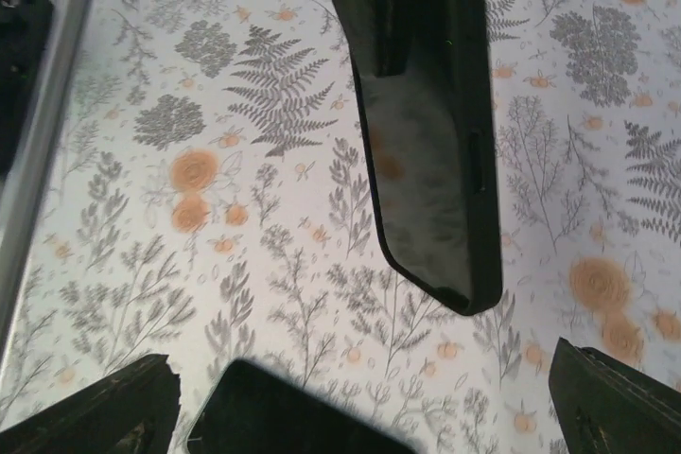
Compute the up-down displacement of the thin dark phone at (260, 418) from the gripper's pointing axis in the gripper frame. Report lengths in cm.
15.8 down
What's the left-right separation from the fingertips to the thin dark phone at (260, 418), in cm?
7.4 left
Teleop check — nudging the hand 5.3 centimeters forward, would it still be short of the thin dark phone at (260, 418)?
Yes
